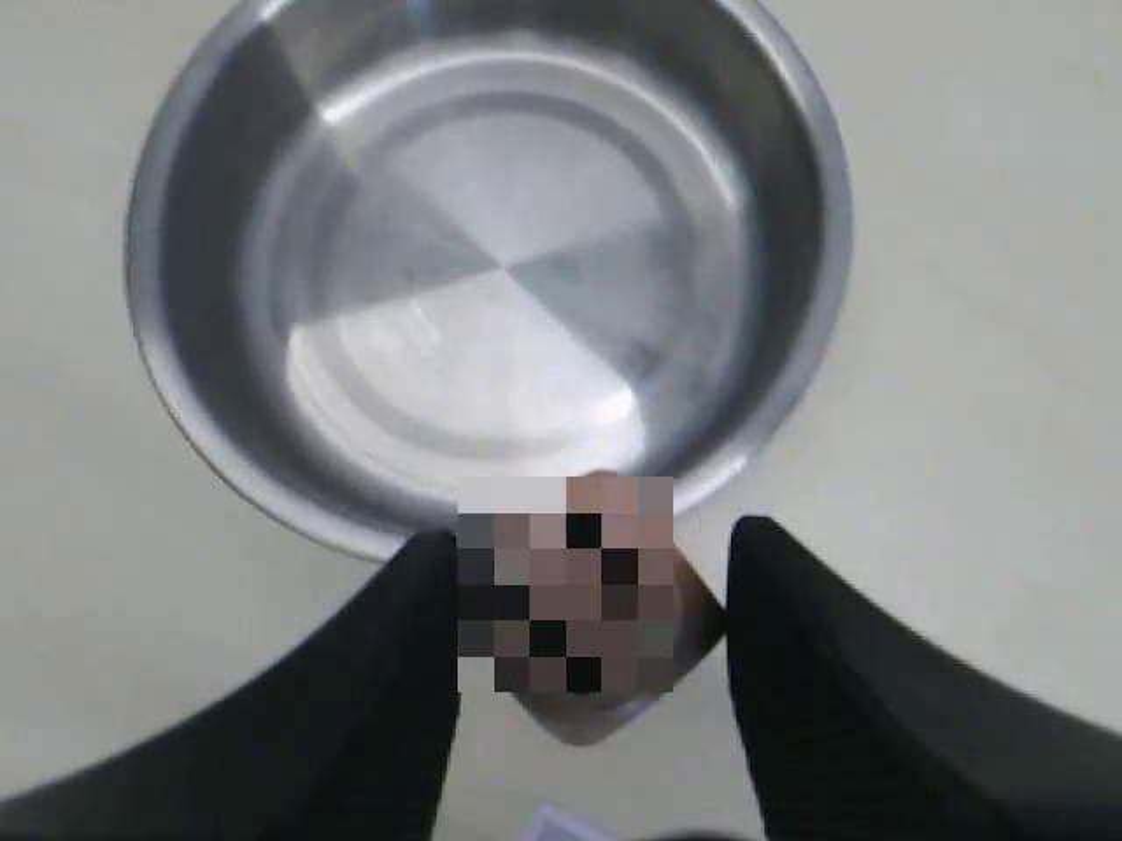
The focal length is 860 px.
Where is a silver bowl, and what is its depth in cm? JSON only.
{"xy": [493, 263], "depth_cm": 26.0}
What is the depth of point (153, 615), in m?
0.24
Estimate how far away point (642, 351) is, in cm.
25.4
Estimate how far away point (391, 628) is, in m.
0.09
